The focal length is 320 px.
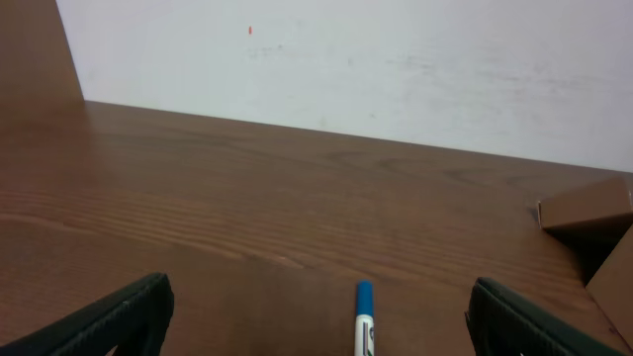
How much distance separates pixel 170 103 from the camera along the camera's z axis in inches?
25.13

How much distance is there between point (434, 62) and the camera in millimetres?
531

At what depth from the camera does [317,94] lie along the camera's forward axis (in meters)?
0.587

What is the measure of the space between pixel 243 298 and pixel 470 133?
19.39 inches

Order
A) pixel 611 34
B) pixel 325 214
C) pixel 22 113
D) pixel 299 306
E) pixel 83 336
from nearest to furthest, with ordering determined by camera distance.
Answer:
pixel 83 336 → pixel 299 306 → pixel 325 214 → pixel 611 34 → pixel 22 113

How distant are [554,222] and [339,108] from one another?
372 mm

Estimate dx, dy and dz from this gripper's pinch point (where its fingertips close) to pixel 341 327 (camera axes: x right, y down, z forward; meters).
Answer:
(0.021, 0.092, 0.174)

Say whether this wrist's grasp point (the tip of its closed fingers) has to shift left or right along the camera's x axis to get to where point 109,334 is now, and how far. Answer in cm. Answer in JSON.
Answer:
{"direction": "left", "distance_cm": 4.4}

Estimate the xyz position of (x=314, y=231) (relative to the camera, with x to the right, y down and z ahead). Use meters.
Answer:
(-0.005, 0.061, 0.372)

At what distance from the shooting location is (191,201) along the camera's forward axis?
403mm

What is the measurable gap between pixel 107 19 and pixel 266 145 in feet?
1.215

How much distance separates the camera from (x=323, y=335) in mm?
262

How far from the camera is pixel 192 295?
28.4 cm

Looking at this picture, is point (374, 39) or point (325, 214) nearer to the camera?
point (325, 214)

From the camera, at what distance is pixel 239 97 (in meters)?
0.611

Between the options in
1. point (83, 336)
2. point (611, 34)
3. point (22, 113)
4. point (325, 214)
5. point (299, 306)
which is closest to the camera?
point (83, 336)

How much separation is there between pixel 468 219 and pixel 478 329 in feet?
1.187

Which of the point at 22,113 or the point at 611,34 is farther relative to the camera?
the point at 22,113

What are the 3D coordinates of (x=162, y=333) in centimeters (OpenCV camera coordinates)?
(-4.4, 4.4, 9.1)

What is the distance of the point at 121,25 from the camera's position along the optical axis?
0.572 metres

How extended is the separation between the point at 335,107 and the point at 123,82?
424 mm

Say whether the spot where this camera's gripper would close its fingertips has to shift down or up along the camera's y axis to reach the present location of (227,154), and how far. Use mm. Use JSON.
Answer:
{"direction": "up", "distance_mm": 72}

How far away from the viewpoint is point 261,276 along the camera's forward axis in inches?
12.17

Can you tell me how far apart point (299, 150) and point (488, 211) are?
0.988ft

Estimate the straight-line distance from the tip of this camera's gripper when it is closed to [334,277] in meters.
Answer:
0.231

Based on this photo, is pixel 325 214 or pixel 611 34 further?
pixel 611 34

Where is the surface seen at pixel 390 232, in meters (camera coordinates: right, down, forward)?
(0.085, 0.064, 0.381)
